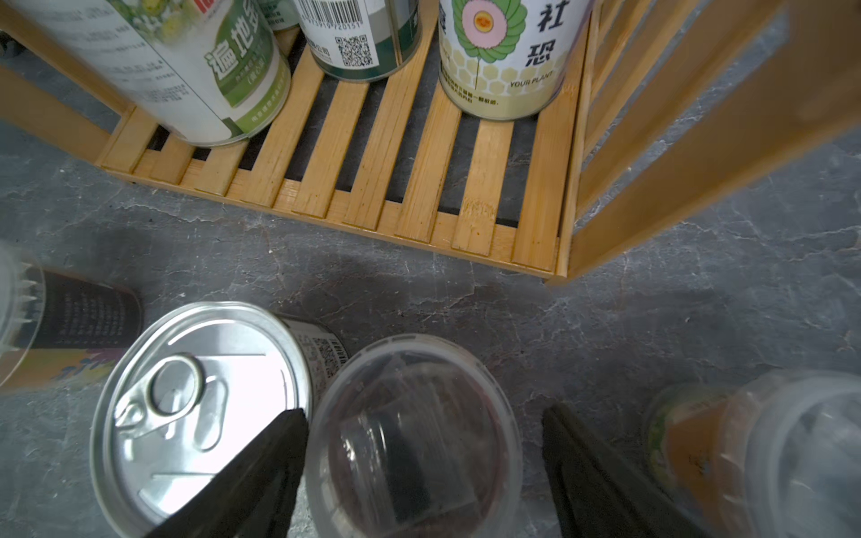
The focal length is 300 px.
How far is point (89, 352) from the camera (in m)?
0.154
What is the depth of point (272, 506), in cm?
7.8
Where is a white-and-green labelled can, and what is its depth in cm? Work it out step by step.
Pixel: (363, 36)
Opposite edges: (307, 41), (419, 41)
Span in pixels = 419 − 307 = 112 px
Physical span ≈ 6.6 cm
Distance = focal length × physical span / span in pixels = 300 × 6.6 / 112 = 17.7 cm
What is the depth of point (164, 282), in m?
0.187
